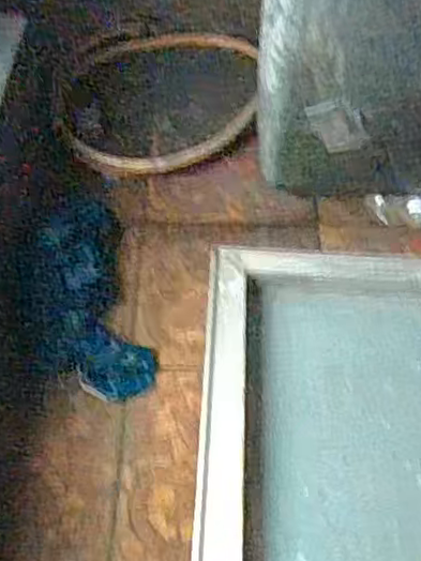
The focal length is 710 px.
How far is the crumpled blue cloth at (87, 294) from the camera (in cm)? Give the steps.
Opposite edges: (56, 202), (114, 401)
True size ≈ 20.8 cm
Apparent size = sqrt((114 - 56)^2 + (401 - 202)^2) = 207 px
Depth = focal length * true size / apparent size = 710 * 20.8 / 207 = 71.3 cm
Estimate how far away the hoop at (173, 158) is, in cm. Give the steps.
Opposite edges: (53, 103), (257, 103)
True size ≈ 26.5 cm
Apparent size = 257 - 53 = 204 px
Depth = focal length * true size / apparent size = 710 * 26.5 / 204 = 92.2 cm
